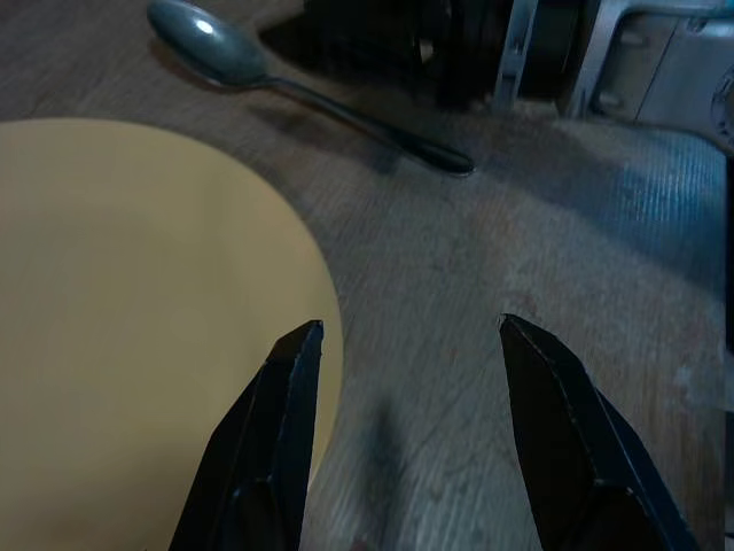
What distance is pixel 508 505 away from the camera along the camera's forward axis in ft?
0.545

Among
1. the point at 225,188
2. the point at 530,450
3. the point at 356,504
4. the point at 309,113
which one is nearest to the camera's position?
the point at 530,450

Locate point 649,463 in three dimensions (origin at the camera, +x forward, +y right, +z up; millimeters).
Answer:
(68, 40, -27)

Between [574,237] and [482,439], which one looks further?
[574,237]

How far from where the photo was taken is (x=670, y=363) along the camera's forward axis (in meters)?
0.208

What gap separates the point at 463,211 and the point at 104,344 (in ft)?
0.529

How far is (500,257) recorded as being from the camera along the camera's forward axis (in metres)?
0.217

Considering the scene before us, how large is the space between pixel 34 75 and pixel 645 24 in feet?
0.866

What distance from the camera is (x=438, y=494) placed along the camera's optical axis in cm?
16.3

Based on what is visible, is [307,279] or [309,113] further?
[309,113]

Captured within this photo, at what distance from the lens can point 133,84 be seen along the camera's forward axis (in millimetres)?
227

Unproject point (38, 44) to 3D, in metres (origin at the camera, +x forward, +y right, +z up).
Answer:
(0.230, -0.164, 0.114)

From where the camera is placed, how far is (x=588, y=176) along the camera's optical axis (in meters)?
0.254

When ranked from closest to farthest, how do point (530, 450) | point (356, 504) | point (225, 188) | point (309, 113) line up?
point (530, 450) < point (356, 504) < point (225, 188) < point (309, 113)

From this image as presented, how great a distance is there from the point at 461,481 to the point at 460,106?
191 mm

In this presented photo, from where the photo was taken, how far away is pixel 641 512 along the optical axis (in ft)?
0.201

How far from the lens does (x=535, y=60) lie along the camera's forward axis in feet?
0.616

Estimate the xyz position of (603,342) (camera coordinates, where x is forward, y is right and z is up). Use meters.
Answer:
(0.207, 0.102, -0.030)

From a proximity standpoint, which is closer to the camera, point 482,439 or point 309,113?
point 482,439

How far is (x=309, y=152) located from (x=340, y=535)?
0.537 ft

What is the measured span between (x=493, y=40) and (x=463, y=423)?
0.149 metres

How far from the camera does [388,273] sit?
0.202 meters

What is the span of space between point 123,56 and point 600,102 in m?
0.228
